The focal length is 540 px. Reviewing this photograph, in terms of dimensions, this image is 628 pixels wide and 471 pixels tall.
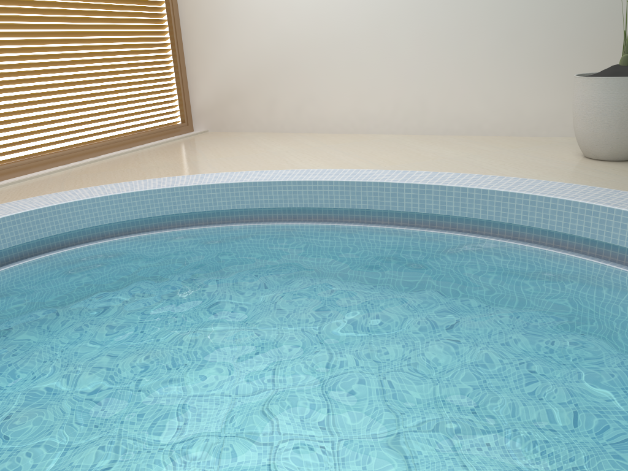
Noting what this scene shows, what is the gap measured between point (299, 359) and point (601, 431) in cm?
113

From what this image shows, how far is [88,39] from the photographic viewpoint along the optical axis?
5.81m

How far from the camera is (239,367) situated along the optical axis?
2251mm

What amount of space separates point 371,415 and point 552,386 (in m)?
0.69

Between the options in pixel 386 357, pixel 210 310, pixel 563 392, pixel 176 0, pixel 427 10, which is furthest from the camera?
pixel 176 0

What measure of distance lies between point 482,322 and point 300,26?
4645 mm

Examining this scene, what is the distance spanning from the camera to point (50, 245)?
148 inches

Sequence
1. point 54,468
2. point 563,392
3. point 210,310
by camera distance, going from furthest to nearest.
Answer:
1. point 210,310
2. point 563,392
3. point 54,468

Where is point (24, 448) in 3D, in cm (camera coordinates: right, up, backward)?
(-98, -72, -185)

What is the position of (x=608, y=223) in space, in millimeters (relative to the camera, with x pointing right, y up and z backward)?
(1595, 65, -2950)

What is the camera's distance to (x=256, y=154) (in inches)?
211

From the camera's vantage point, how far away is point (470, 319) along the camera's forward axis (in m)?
2.53

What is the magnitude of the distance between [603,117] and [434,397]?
3096 mm

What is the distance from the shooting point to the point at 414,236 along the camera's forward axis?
11.9ft

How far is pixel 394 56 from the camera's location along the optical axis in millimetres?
5779

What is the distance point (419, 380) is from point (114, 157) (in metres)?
4.53

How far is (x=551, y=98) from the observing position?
5275 mm

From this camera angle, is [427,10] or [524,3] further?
[427,10]

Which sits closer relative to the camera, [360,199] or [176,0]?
[360,199]

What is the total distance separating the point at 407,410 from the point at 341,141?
418 cm

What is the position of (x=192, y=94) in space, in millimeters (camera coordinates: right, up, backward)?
(-1572, 1817, -7022)

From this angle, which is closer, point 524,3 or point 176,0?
point 524,3

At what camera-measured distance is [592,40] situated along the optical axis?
4.98 meters
